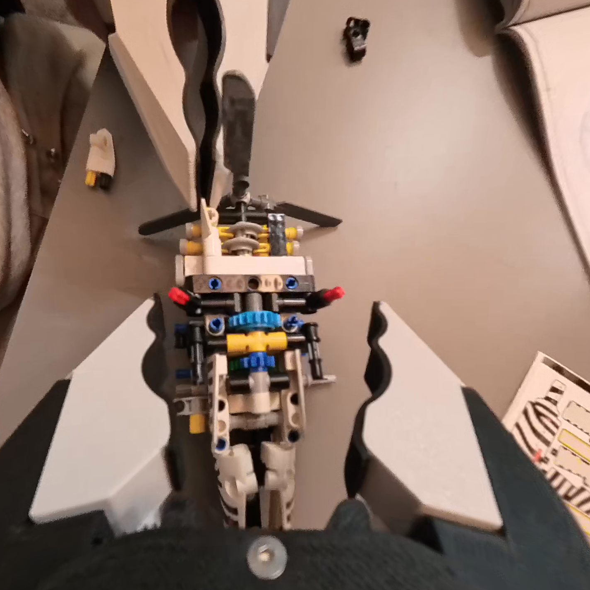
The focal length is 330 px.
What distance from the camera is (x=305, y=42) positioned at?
0.23 m

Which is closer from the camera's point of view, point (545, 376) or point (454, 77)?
point (545, 376)

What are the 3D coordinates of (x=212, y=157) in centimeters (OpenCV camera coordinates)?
(-3.5, -5.6, 14.2)

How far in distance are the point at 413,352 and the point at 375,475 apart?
4.3 centimetres

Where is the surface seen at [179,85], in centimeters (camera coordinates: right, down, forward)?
(-4.5, -7.9, 13.2)

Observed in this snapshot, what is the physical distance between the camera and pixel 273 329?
0.449ft

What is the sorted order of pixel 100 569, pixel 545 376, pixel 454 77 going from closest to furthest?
pixel 100 569, pixel 545 376, pixel 454 77

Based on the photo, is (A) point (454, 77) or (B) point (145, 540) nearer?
(B) point (145, 540)

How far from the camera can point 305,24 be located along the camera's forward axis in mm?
235

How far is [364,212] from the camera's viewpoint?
0.21 meters

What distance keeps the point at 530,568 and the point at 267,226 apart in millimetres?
144

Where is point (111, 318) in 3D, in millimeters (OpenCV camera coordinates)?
(-107, 14, 184)

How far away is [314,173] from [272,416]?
0.15 metres

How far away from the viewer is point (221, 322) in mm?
130

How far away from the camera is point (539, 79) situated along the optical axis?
0.23 meters

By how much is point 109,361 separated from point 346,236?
0.515ft

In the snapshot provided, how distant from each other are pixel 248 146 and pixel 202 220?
3.6 cm

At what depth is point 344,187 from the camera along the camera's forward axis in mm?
217

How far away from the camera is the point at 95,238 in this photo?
0.19m

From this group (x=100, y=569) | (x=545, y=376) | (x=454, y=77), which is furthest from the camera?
(x=454, y=77)

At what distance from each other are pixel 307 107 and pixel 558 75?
0.508 feet

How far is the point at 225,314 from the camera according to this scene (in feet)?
0.45
